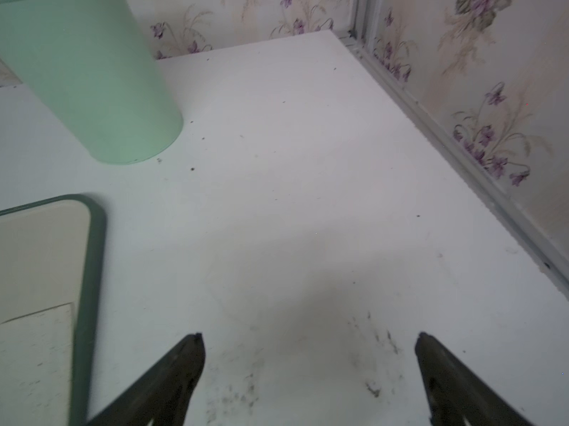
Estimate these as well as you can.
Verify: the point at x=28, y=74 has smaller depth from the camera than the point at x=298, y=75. Yes
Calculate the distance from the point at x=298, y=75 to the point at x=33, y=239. It comes to 356 millimetres.
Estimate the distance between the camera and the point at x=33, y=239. 236 millimetres.
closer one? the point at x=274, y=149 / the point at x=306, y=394 It's the point at x=306, y=394.
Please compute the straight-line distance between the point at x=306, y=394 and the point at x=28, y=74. Looks like 317 millimetres.
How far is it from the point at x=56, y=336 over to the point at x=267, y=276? My estimate is 158 millimetres.
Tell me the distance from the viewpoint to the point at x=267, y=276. Depth: 201 millimetres.
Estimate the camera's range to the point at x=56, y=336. About 189 millimetres.
